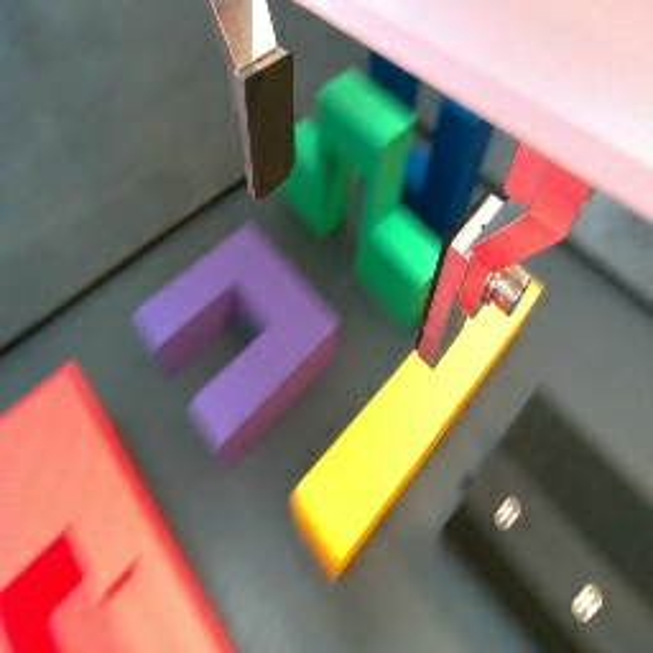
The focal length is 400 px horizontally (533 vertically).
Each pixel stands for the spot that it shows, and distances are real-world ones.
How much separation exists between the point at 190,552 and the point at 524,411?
0.702 feet

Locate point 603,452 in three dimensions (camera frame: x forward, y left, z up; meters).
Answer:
(0.230, -0.165, -0.054)

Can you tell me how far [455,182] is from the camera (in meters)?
0.293

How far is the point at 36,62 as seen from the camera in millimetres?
279

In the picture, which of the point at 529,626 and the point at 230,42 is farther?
the point at 529,626

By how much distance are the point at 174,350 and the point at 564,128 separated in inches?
10.07

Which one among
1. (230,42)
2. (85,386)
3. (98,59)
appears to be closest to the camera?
(230,42)

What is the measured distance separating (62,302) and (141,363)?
75mm

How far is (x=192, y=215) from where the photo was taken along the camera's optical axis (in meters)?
0.355

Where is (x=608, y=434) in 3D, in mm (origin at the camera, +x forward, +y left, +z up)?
(275, -201, -55)

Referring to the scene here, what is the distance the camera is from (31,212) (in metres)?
0.285

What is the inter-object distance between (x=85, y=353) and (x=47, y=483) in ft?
0.366

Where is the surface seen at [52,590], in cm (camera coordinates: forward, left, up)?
(20.2, 13.6, -10.0)

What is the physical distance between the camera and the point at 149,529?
0.187 m

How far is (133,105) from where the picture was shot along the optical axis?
0.315m

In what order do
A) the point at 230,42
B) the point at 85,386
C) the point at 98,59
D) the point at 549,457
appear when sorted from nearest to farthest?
the point at 230,42, the point at 549,457, the point at 85,386, the point at 98,59

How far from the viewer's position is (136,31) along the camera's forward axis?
0.311m

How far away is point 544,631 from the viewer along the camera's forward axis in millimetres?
200

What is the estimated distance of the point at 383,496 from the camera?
0.703ft

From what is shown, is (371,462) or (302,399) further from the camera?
(302,399)

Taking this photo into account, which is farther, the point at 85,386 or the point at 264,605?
the point at 85,386

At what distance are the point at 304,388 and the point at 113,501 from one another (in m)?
0.131

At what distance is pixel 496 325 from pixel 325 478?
0.460 feet
